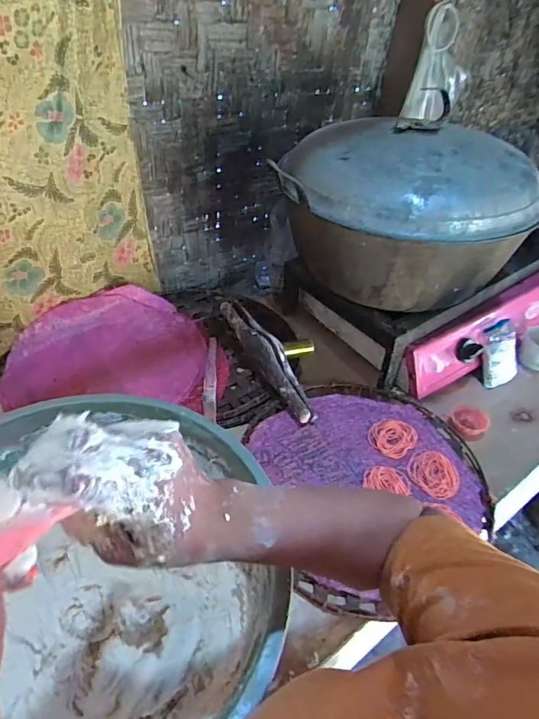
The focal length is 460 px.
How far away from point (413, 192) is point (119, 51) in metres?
0.543

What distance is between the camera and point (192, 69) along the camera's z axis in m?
0.891

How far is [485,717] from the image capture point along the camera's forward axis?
8.34 inches

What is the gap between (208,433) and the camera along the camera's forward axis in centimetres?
55.7

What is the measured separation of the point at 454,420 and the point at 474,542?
47.8cm

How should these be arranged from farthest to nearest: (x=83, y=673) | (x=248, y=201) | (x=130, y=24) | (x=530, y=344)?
(x=248, y=201) > (x=530, y=344) > (x=130, y=24) > (x=83, y=673)

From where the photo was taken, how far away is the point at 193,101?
929 millimetres

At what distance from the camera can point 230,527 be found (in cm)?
29.8

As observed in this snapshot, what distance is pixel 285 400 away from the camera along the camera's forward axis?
78.1cm

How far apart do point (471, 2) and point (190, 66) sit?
0.924m

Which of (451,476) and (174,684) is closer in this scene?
(174,684)

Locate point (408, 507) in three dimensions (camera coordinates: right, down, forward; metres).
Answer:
(0.125, 0.132, 0.409)

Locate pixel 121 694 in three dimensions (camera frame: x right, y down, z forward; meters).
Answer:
(-0.141, 0.320, 0.436)

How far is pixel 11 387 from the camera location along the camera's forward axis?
807 millimetres

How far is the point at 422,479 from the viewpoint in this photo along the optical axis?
70.6 centimetres

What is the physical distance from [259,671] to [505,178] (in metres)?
0.754

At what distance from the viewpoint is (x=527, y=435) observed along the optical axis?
79.5cm

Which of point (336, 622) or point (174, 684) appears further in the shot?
point (336, 622)

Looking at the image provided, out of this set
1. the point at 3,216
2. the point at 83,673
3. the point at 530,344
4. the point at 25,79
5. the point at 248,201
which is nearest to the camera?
the point at 83,673

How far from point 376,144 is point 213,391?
1.631 ft

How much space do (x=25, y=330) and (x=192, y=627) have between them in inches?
25.09

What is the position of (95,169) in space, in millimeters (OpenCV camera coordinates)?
(-306, -332, 800)

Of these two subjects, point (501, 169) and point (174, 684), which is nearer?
point (174, 684)
